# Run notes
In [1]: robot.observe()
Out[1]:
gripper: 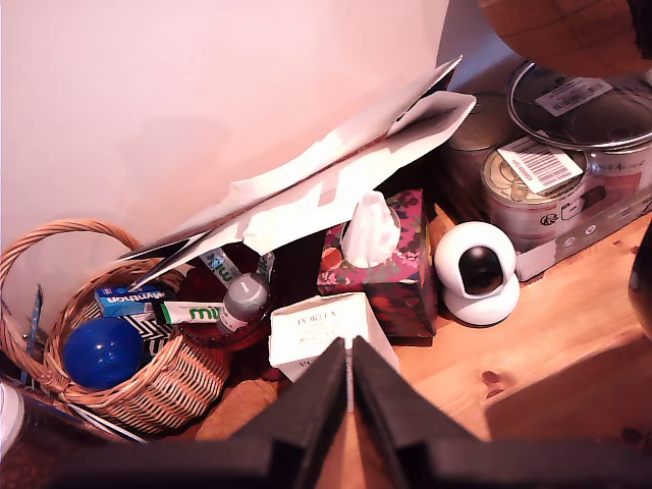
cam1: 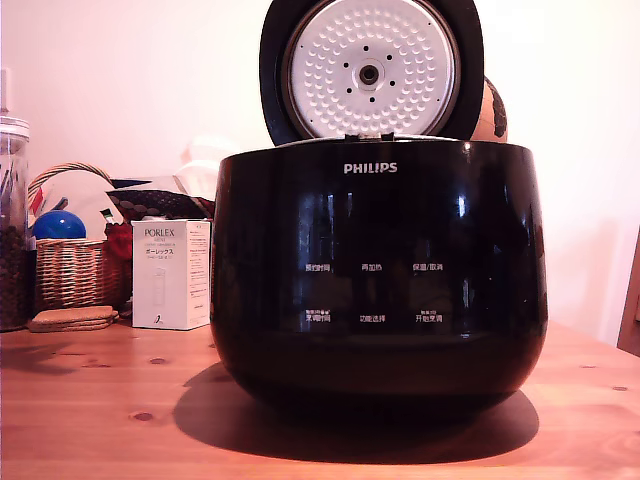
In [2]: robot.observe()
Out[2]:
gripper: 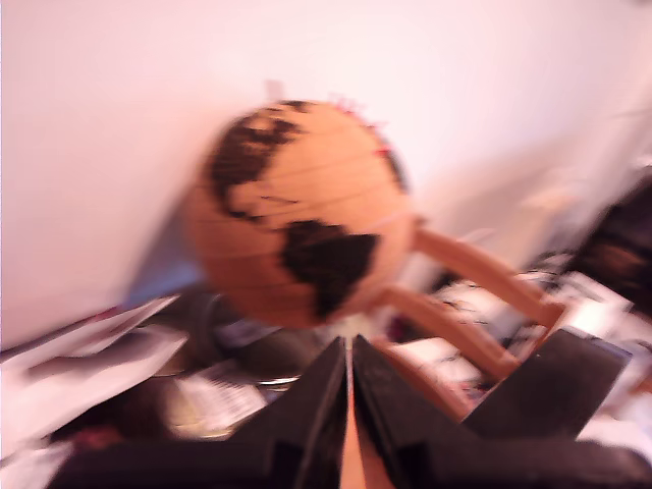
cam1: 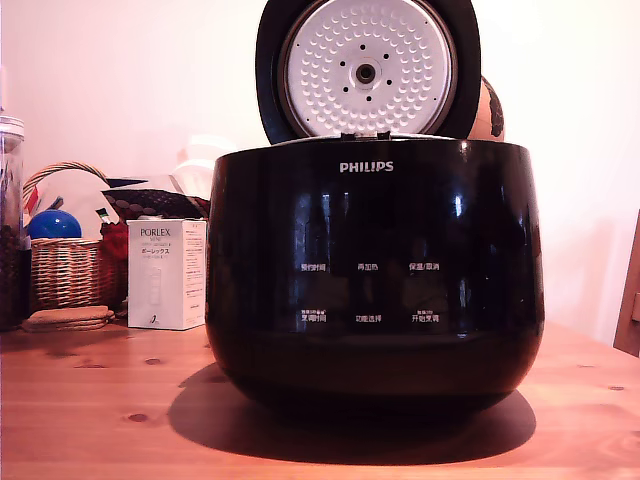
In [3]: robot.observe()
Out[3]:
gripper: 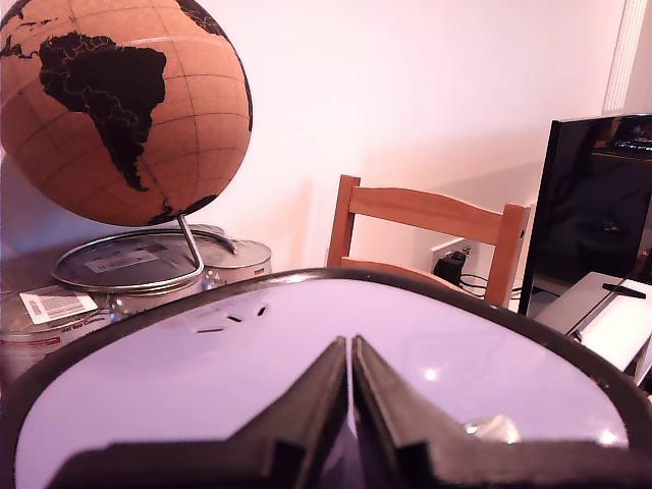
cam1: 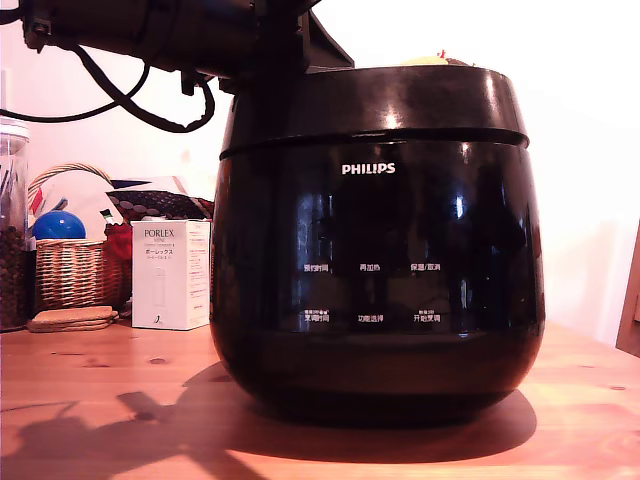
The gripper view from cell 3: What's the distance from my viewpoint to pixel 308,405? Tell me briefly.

From the lens, pixel 308,405 is about 9.1 centimeters away.

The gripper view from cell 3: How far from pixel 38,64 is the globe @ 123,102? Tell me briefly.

The globe @ 123,102 and pixel 38,64 are 6.8 centimeters apart.

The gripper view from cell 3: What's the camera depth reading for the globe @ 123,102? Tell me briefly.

The globe @ 123,102 lies at roughly 37.7 centimeters from the camera.

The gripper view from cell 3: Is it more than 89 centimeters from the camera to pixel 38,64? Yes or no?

no

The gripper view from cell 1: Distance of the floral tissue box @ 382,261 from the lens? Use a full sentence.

The camera's distance to the floral tissue box @ 382,261 comes out to 44.8 centimeters.

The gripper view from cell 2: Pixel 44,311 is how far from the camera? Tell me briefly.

The camera's distance to pixel 44,311 comes out to 54.9 centimeters.

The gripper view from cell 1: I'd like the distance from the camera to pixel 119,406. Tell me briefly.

The camera sees pixel 119,406 at a depth of 49.8 centimeters.

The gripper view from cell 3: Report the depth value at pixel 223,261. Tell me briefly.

The depth of pixel 223,261 is 52.0 centimeters.

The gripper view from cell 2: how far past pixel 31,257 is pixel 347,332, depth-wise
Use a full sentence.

Along the optical axis, pixel 347,332 is offset behind pixel 31,257 by 13.8 centimeters.

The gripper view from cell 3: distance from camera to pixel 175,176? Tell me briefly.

The camera depth at pixel 175,176 is 42.7 centimeters.

